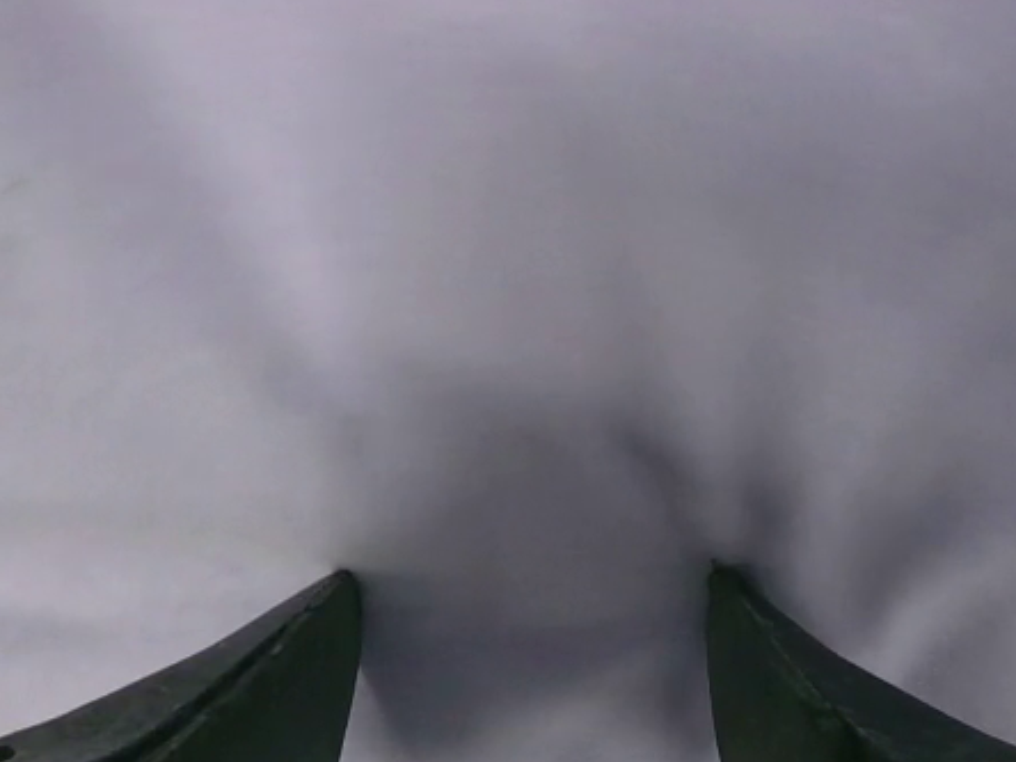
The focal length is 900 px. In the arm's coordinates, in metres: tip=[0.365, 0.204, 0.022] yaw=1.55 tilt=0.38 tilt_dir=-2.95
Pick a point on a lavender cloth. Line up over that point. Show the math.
Lavender cloth: pixel (527, 278)
Spot straight below the gripper: (533, 583)
Gap right in the image ≈ 0.000 m
Gap up in the image ≈ 0.052 m
Image right, in the arm's axes = (cos(yaw), sin(yaw)) = (cos(1.55), sin(1.55)) = (0.021, 1.000)
Image up, in the arm's axes = (-sin(yaw), cos(yaw)) = (-1.000, 0.021)
Move = gap right * image right + gap up * image up = 0.000 * (0.021, 1.000) + 0.052 * (-1.000, 0.021) = (-0.052, 0.001) m
Goal = tip + move = (0.365, 0.204) + (-0.052, 0.001) = (0.313, 0.205) m
Length of the move = sqrt((-0.052)^2 + 0.001^2) = 0.052 m
Lined up already (within 0.02 m)? 0.052 >= 0.02, so no
